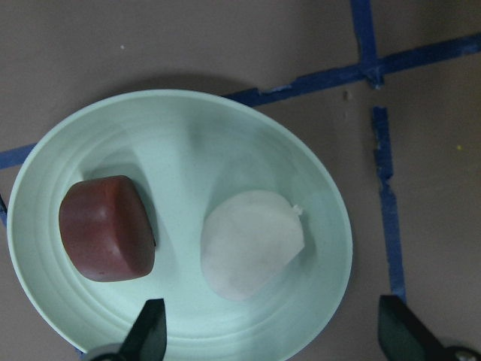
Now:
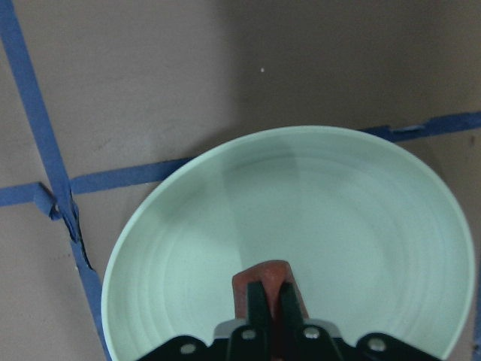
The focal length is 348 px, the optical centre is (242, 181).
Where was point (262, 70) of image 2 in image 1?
[124, 44]
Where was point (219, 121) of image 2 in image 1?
[94, 96]
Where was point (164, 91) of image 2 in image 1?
[41, 72]
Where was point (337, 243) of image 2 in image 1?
[224, 202]
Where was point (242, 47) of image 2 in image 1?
[101, 25]
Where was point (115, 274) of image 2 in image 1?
[19, 235]
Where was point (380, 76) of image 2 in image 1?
[239, 39]
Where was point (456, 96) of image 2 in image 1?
[322, 52]
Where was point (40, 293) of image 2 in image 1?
out of view
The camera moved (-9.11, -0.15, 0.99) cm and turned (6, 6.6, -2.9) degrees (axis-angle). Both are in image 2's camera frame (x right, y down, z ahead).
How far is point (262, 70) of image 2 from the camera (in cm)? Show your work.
Match in image 1: (124, 44)
Lens distortion: small
Without the rotation = (124, 44) rotated by (-6, -6.6, 2.9) degrees = (89, 73)
Parallax in x = 89 - 262 = -173 px
Pixels from centre = 89 - 242 = -153 px
Depth = (focal length * move right - pixels from centre * move ahead) / parallax = (348 * (-9.11) - (-153) * 0.99) / (-173) = (-3170.28 - (-151.47)) / (-173) = -3018.81 / (-173) = 17.4 cm
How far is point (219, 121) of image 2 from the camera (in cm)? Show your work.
Match in image 1: (94, 96)
Lens distortion: small
Without the rotation = (94, 96) rotated by (-6, -6.6, 2.9) degrees = (52, 121)
Parallax in x = 52 - 219 = -167 px
Pixels from centre = 52 - 242 = -190 px
Depth = (focal length * move right - pixels from centre * move ahead) / parallax = (348 * (-9.11) - (-190) * 0.99) / (-167) = (-3170.28 - (-188.1)) / (-167) = -2982.18 / (-167) = 17.9 cm
